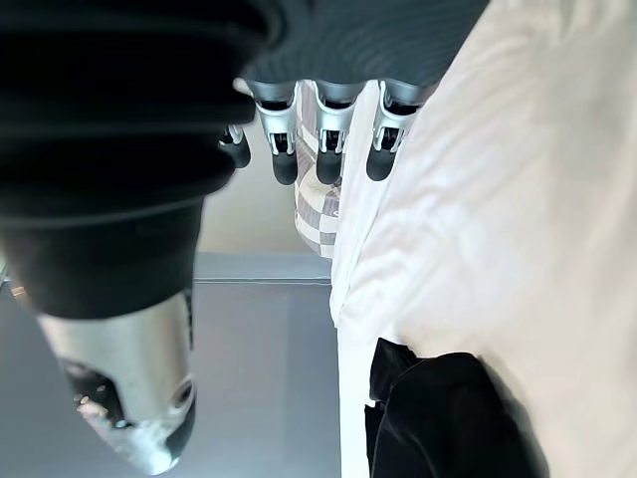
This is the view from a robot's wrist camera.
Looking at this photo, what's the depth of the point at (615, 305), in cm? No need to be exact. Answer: Around 14 centimetres
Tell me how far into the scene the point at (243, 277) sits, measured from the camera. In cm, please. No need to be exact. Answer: Around 122 centimetres
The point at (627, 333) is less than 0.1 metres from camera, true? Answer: No
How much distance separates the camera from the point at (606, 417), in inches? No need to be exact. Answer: Around 5 inches
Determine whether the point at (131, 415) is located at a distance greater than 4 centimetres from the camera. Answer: Yes
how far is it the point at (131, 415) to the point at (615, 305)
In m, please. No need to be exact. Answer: Around 0.20 metres
